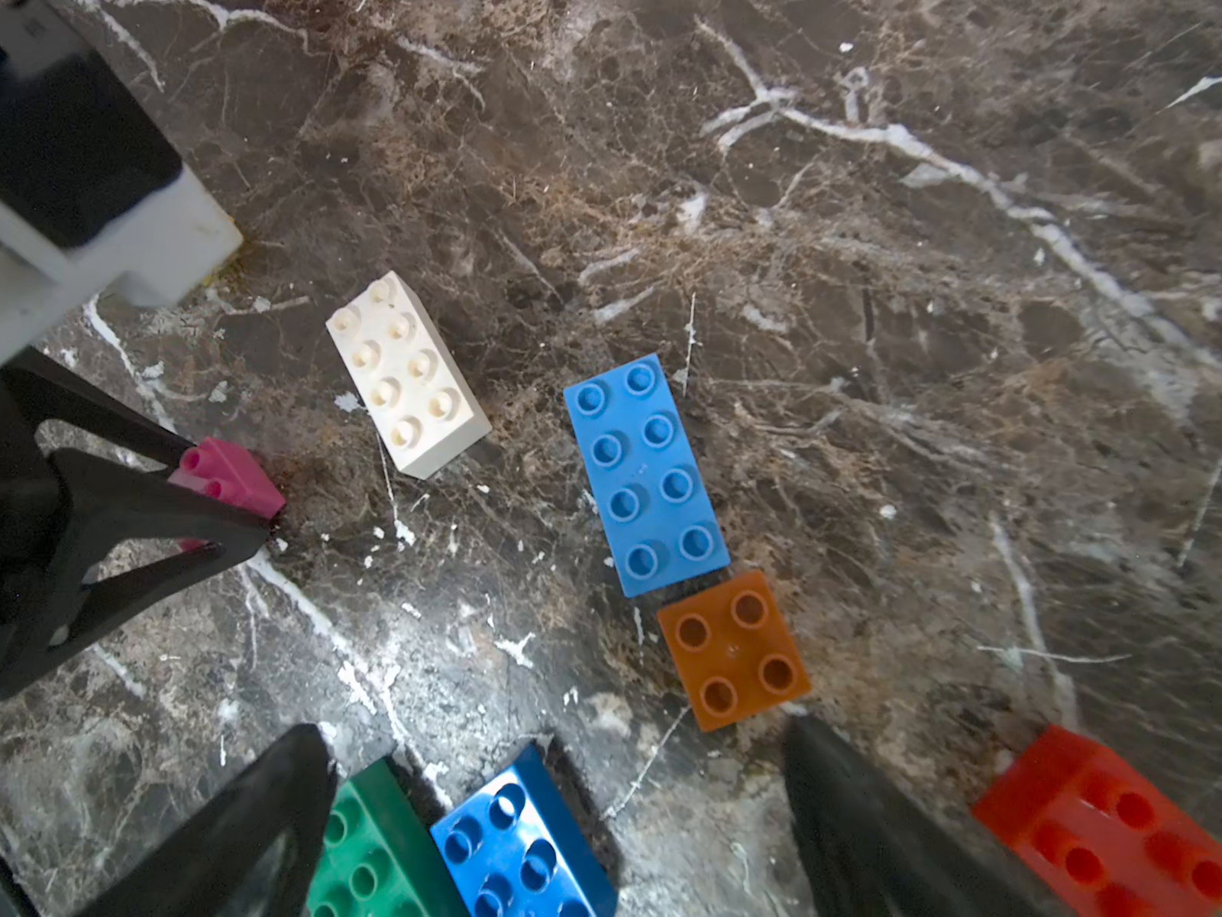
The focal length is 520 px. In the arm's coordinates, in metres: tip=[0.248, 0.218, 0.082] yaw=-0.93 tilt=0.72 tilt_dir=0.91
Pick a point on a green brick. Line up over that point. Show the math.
Green brick: pixel (373, 848)
Going straight down, the gripper lands at: (609, 681)
Error right in the picture ≈ -0.070 m
Error up in the picture ≈ -0.046 m
Picture right, in the arm's axes = (cos(yaw), sin(yaw)) = (cos(-0.93), sin(-0.93)) = (0.598, -0.802)
Picture up, in the arm's axes = (-sin(yaw), cos(yaw)) = (0.802, 0.598)
Move = error right × picture right + error up × picture up = -0.070 × (0.598, -0.802) + (-0.046) × (0.802, 0.598) = (-0.079, 0.029) m
New position = tip + move = (0.248, 0.218) + (-0.079, 0.029) = (0.169, 0.247) m
Length of the move = √((-0.079)² + 0.029²) = 0.084 m
Lined up before moving (within 0.02 m)? 0.084 ≥ 0.02, so no
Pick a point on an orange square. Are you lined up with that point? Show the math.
Orange square: pixel (732, 648)
Going straight down, the gripper lands at: (609, 681)
Error right in the picture ≈ 0.037 m
Error up in the picture ≈ 0.012 m
Picture right, in the arm's axes = (cos(yaw), sin(yaw)) = (cos(-0.93), sin(-0.93)) = (0.598, -0.802)
Picture up, in the arm's axes = (-sin(yaw), cos(yaw)) = (0.802, 0.598)
Move = error right × picture right + error up × picture up = 0.037 × (0.598, -0.802) + 0.012 × (0.802, 0.598) = (0.032, -0.022) m
New position = tip + move = (0.248, 0.218) + (0.032, -0.022) = (0.280, 0.196) m
Length of the move = √(0.032² + (-0.022)²) = 0.039 m
Lined up (within 0.02 m)? 0.039 ≥ 0.02, so no
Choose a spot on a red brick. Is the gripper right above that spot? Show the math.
Red brick: pixel (1107, 825)
Going straight down, the gripper lands at: (609, 681)
Error right in the picture ≈ 0.115 m
Error up in the picture ≈ -0.021 m
Picture right, in the arm's axes = (cos(yaw), sin(yaw)) = (cos(-0.93), sin(-0.93)) = (0.598, -0.802)
Picture up, in the arm's axes = (-sin(yaw), cos(yaw)) = (0.802, 0.598)
Move = error right × picture right + error up × picture up = 0.115 × (0.598, -0.802) + (-0.021) × (0.802, 0.598) = (0.052, -0.105) m
New position = tip + move = (0.248, 0.218) + (0.052, -0.105) = (0.300, 0.113) m
Length of the move = √(0.052² + (-0.105)²) = 0.117 m
Lined up (within 0.02 m)? 0.117 ≥ 0.02, so no
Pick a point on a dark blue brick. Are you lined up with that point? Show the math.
Dark blue brick: pixel (524, 843)
Going straight down, the gripper lands at: (609, 681)
Error right in the picture ≈ -0.023 m
Error up in the picture ≈ -0.039 m
Picture right, in the arm's axes = (cos(yaw), sin(yaw)) = (cos(-0.93), sin(-0.93)) = (0.598, -0.802)
Picture up, in the arm's axes = (-sin(yaw), cos(yaw)) = (0.802, 0.598)
Move = error right × picture right + error up × picture up = -0.023 × (0.598, -0.802) + (-0.039) × (0.802, 0.598) = (-0.045, -0.005) m
New position = tip + move = (0.248, 0.218) + (-0.045, -0.005) = (0.203, 0.213) m
Length of the move = √((-0.045)² + (-0.005)²) = 0.045 m
Lined up (within 0.02 m)? 0.045 ≥ 0.02, so no
